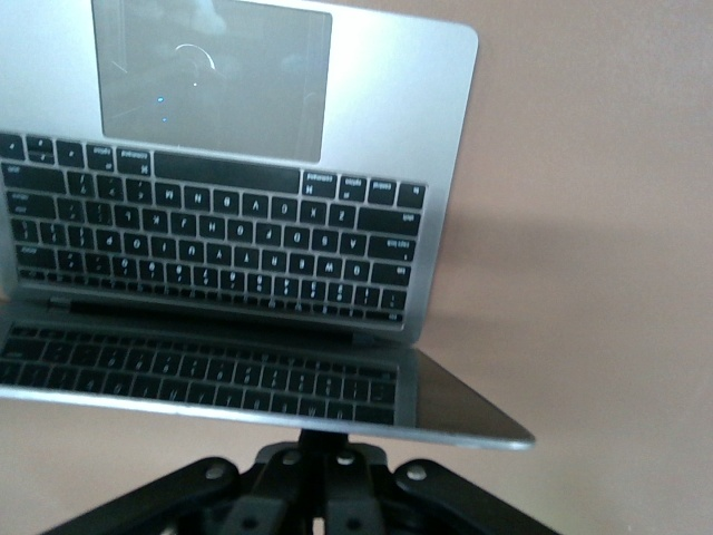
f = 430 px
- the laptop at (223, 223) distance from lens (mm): 284
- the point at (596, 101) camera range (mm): 264
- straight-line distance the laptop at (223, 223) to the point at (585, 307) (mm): 263
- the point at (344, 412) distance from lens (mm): 152
